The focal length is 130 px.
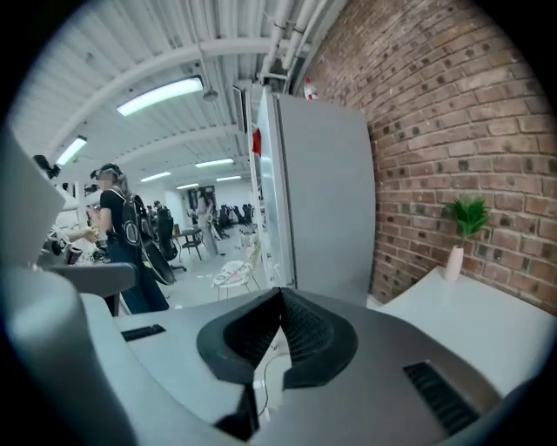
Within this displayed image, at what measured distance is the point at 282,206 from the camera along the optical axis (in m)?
0.487

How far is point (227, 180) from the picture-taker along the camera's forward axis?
11.031 ft

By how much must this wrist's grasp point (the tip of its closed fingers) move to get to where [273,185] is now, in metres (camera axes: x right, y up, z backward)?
(-0.018, 0.198, -0.374)

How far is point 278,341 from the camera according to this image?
800 mm

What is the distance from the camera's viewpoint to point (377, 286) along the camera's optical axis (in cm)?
70.1

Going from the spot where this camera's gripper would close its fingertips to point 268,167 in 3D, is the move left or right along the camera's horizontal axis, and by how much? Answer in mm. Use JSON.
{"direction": "left", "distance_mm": 44}

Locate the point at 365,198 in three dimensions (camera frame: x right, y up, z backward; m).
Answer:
(0.421, 0.133, -0.586)

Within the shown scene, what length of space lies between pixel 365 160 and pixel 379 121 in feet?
0.887

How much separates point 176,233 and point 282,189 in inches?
110.39

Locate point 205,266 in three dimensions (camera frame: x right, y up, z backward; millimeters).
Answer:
(-1417, -785, -2255)

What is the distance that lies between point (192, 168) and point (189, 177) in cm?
26.6

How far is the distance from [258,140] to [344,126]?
0.436 meters

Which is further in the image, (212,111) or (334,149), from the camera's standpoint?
(212,111)

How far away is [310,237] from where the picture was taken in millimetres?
540

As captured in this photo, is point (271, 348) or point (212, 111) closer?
point (271, 348)

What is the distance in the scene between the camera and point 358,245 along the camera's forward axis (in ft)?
2.021

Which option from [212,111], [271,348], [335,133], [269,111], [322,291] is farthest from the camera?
[212,111]

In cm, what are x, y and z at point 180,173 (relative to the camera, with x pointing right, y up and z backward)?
(-287.2, 146.7, -313.1)

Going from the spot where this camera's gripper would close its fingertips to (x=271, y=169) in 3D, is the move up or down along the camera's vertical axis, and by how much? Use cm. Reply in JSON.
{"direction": "up", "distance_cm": 26.6}

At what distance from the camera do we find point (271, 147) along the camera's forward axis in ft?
1.469

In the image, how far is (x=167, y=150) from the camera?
2.485m

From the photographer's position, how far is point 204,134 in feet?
7.624

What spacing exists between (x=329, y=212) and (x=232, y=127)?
3066mm

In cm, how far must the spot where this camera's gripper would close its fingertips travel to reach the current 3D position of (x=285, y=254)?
41.8

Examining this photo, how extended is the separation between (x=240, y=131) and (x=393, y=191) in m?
3.044

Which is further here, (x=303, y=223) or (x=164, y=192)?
(x=164, y=192)

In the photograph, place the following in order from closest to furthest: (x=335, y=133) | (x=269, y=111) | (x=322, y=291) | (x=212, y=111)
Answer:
1. (x=269, y=111)
2. (x=335, y=133)
3. (x=322, y=291)
4. (x=212, y=111)
